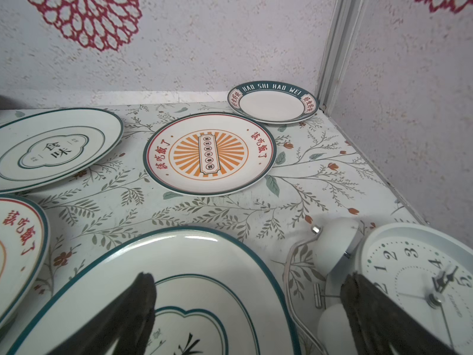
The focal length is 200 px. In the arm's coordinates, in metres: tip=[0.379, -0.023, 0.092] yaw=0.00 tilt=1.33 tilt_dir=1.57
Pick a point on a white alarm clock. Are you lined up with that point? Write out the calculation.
White alarm clock: pixel (448, 287)
Going straight down, the gripper lands at: (249, 332)
Gap right in the image: about 0.134 m
Gap up in the image: about 0.015 m
Image right, in the arm's axes = (cos(yaw), sin(yaw)) = (cos(0.00), sin(0.00)) = (1.000, 0.000)
Image up, in the arm's axes = (-sin(yaw), cos(yaw)) = (0.000, 1.000)
Move = gap right * image right + gap up * image up = 0.134 * (1.000, 0.000) + 0.015 * (0.000, 1.000) = (0.134, 0.015) m
Goal = tip + move = (0.379, -0.023) + (0.134, 0.015) = (0.513, -0.008) m
Distance to move = sqrt(0.134^2 + 0.015^2) = 0.135 m
Lined up (within 0.02 m)? 0.135 >= 0.02, so no
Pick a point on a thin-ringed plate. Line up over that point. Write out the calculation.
Thin-ringed plate: pixel (209, 153)
Going straight down, the gripper lands at: (249, 332)
Gap right in the image: about -0.060 m
Gap up in the image: about 0.197 m
Image right, in the arm's axes = (cos(yaw), sin(yaw)) = (cos(0.00), sin(0.00)) = (1.000, 0.000)
Image up, in the arm's axes = (-sin(yaw), cos(yaw)) = (0.000, 1.000)
Move = gap right * image right + gap up * image up = -0.060 * (1.000, 0.000) + 0.197 * (0.000, 1.000) = (-0.060, 0.197) m
Goal = tip + move = (0.379, -0.023) + (-0.060, 0.197) = (0.319, 0.174) m
Distance to move = sqrt((-0.060)^2 + 0.197^2) = 0.206 m
Already lined up (within 0.02 m)? 0.206 >= 0.02, so no
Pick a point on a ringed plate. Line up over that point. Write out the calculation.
Ringed plate: pixel (276, 102)
Going straight down, the gripper lands at: (249, 332)
Gap right in the image: about 0.053 m
Gap up in the image: about 0.367 m
Image right, in the arm's axes = (cos(yaw), sin(yaw)) = (cos(0.00), sin(0.00)) = (1.000, 0.000)
Image up, in the arm's axes = (-sin(yaw), cos(yaw)) = (0.000, 1.000)
Move = gap right * image right + gap up * image up = 0.053 * (1.000, 0.000) + 0.367 * (0.000, 1.000) = (0.053, 0.367) m
Goal = tip + move = (0.379, -0.023) + (0.053, 0.367) = (0.432, 0.344) m
Distance to move = sqrt(0.053^2 + 0.367^2) = 0.371 m
Already lined up (within 0.02 m)? 0.371 >= 0.02, so no
